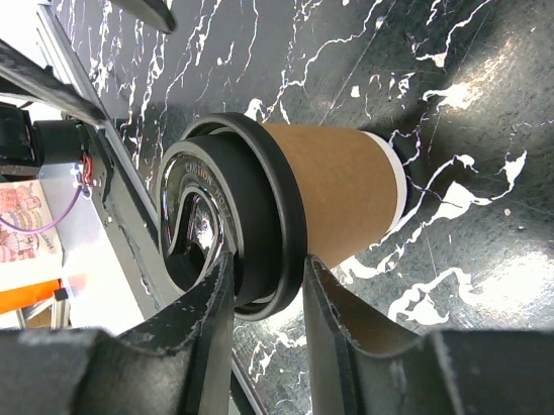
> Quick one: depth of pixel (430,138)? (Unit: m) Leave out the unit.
0.191
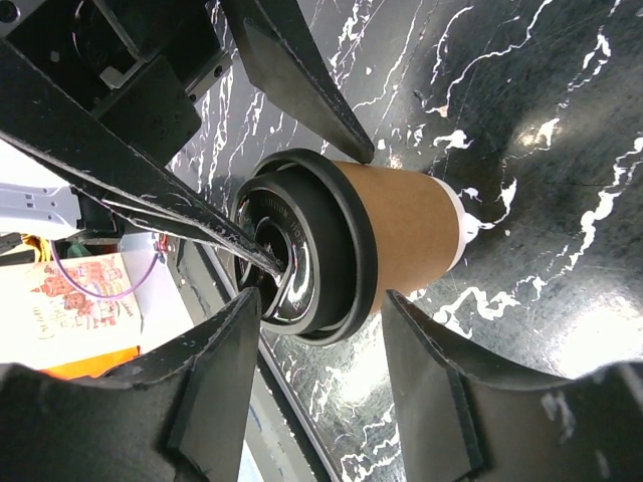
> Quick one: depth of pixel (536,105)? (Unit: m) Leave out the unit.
0.178
